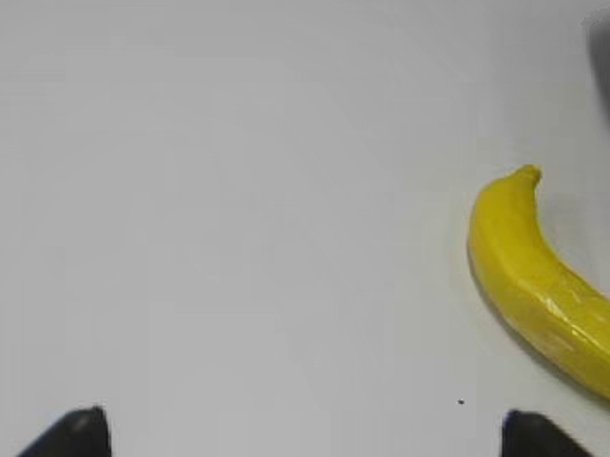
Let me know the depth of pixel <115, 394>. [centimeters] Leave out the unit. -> 38.3
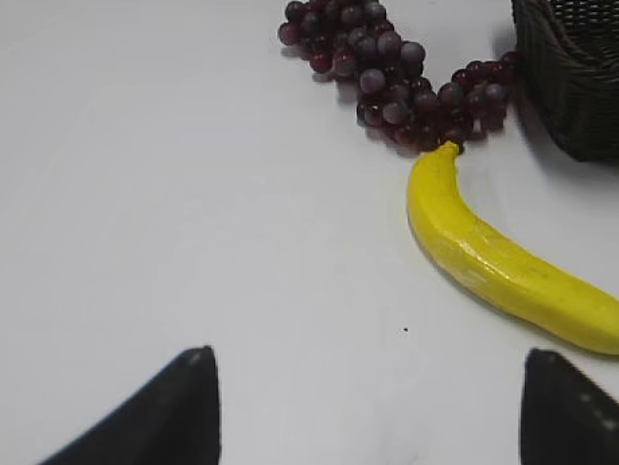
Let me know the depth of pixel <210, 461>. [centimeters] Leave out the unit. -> 11.6
